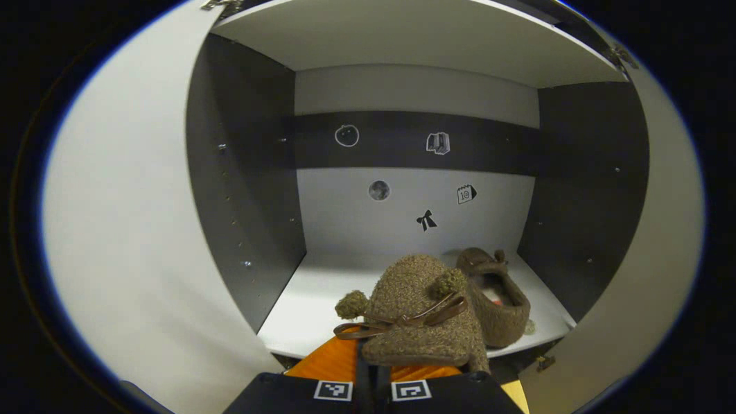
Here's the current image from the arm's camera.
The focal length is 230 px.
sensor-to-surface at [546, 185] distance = 0.334 m.
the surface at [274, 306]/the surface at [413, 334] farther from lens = The surface at [274, 306].
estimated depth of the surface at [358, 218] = 0.438 m.
